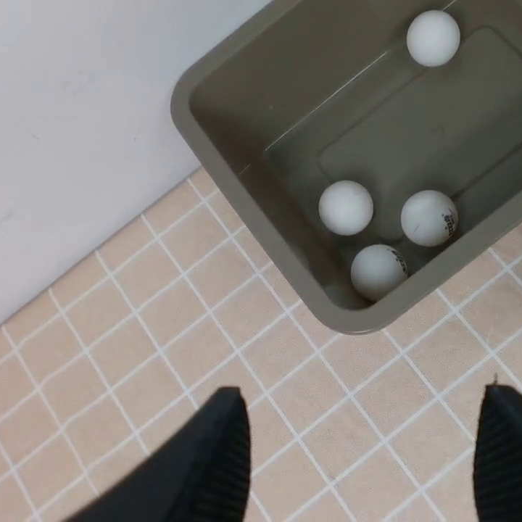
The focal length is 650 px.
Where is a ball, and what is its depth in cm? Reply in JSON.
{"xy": [433, 37], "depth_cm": 48.6}
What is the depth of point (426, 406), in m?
0.45
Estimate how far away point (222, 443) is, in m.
0.09
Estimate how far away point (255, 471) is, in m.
0.46
